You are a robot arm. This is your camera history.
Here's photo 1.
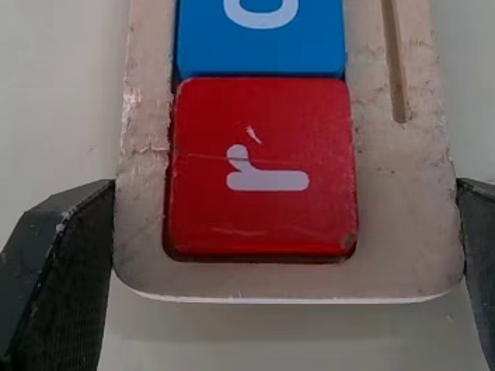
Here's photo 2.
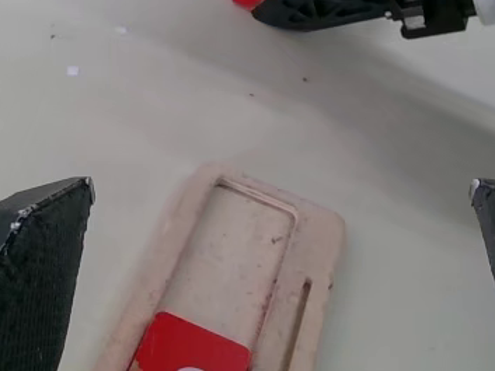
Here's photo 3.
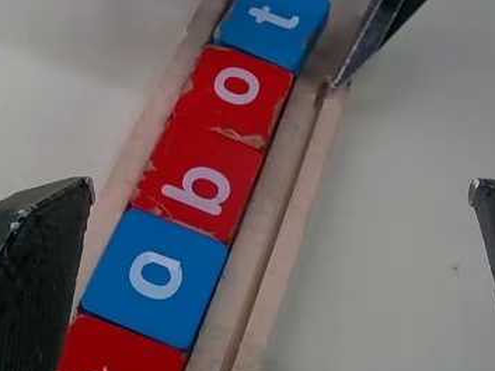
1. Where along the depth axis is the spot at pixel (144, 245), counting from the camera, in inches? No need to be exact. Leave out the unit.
6
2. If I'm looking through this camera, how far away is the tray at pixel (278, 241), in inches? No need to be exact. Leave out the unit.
7
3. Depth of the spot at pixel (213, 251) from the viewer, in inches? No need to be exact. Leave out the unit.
6
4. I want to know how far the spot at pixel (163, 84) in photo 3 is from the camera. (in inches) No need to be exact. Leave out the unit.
7
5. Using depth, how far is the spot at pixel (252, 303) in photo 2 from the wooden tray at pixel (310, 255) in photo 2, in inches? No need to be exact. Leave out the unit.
1
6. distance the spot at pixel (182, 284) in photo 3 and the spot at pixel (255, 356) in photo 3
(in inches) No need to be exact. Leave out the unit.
1
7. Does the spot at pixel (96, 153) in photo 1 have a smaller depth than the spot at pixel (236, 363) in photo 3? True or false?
true
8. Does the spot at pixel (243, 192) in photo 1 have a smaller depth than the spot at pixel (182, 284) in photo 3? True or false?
true
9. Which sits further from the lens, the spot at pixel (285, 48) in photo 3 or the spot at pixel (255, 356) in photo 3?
spot at pixel (285, 48) in photo 3
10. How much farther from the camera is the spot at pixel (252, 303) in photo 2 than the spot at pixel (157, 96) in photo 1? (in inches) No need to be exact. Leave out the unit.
3
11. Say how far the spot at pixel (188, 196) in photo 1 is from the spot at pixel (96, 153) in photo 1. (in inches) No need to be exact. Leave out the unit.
1
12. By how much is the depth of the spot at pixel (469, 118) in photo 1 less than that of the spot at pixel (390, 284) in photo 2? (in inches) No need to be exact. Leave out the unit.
4
